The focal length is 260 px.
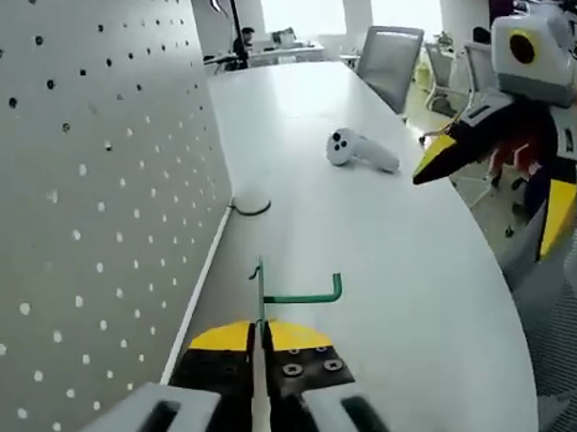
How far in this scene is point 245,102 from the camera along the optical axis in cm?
83.8

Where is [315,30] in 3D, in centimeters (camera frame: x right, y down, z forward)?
(65.8, -367.8, 428.4)

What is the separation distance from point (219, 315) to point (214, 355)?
0.18 m

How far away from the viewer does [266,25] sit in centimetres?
418.1

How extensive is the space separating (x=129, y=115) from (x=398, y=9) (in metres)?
6.18

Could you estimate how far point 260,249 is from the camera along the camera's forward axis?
1.005 feet

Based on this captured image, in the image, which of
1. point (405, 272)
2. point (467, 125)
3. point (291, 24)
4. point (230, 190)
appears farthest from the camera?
point (291, 24)

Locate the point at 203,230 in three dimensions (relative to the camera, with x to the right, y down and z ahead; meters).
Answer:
(-0.094, 0.017, 0.281)

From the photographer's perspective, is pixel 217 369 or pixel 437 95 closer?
pixel 217 369

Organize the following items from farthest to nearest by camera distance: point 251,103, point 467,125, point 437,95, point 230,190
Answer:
point 437,95 → point 251,103 → point 230,190 → point 467,125

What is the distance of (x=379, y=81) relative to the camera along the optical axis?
0.96m

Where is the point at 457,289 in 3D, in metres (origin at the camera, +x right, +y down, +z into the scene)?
(0.185, 0.080, 0.233)

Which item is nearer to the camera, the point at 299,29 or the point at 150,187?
the point at 150,187

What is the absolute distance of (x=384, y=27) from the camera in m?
0.91

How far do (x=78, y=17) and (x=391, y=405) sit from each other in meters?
0.34

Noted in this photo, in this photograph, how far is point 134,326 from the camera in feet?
0.50

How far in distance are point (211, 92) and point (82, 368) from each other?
1.22 metres

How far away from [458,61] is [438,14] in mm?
4029

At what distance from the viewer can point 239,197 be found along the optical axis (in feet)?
1.29

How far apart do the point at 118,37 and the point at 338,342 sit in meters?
0.30

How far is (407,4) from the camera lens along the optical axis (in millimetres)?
3714

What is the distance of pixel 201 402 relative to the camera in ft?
0.16

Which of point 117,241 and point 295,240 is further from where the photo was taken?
point 295,240
